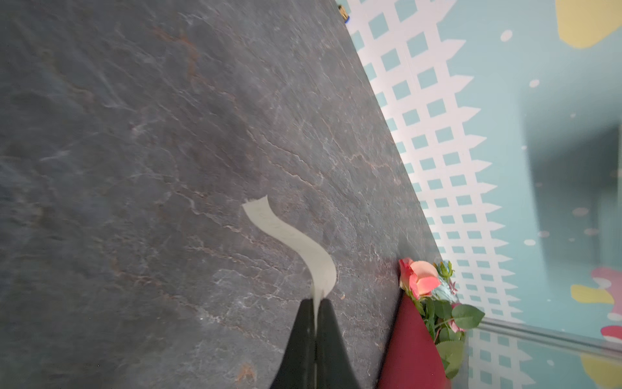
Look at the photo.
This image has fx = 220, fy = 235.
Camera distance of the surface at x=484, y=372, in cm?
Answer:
Approximately 71.0 centimetres
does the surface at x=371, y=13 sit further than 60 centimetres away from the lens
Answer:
Nope
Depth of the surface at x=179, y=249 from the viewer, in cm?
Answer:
Approximately 15.7 centimetres
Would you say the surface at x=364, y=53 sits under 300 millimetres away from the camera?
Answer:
Nope
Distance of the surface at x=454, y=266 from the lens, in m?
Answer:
Approximately 0.701 metres
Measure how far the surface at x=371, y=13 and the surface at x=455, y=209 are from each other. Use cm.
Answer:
Approximately 47.5 centimetres
